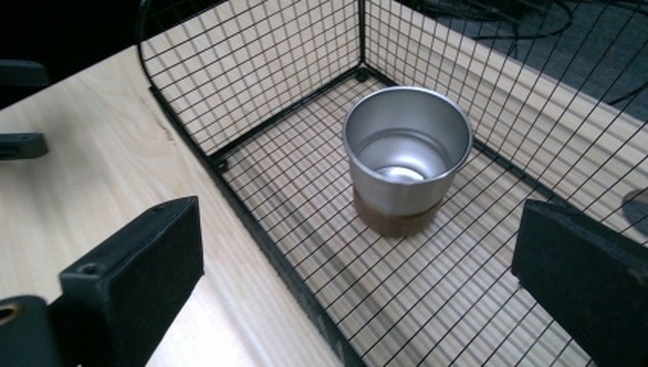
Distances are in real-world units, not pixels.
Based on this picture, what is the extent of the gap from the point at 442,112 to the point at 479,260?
0.113m

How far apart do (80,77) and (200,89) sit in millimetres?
178

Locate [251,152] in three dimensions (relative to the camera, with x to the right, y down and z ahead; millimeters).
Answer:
(-70, -30, 325)

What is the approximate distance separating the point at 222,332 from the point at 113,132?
26.2 cm

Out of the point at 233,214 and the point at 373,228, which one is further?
the point at 233,214

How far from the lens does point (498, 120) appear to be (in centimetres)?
31.1

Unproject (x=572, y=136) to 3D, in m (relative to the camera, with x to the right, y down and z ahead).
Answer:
(0.223, -0.042, 0.296)

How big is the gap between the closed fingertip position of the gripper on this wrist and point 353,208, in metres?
0.171

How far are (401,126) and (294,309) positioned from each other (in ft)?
0.518

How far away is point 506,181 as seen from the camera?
0.916ft

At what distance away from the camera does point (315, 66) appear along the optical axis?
1.278ft

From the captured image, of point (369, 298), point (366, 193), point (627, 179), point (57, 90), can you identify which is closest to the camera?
point (366, 193)

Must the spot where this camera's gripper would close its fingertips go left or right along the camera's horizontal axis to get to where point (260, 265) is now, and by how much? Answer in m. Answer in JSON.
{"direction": "left", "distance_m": 0.059}

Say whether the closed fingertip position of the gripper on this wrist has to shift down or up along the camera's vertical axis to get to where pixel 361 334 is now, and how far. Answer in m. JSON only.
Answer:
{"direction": "down", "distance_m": 0.097}

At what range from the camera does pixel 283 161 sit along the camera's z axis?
0.316 metres

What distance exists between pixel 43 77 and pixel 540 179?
48.1cm

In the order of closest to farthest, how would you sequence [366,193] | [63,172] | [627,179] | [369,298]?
[366,193], [369,298], [627,179], [63,172]

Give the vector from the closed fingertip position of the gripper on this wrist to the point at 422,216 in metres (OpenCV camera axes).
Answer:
(0.059, 0.016, 0.115)

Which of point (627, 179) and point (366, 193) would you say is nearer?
point (366, 193)

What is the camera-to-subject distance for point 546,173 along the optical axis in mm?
279

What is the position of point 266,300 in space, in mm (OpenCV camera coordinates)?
(-43, 88, 249)

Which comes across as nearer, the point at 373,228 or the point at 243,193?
the point at 373,228

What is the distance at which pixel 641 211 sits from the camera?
0.253 meters

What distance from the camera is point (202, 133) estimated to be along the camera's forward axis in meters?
0.350

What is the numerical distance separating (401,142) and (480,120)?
0.349 feet

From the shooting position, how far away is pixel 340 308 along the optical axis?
0.784 feet

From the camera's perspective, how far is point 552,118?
0.307 m
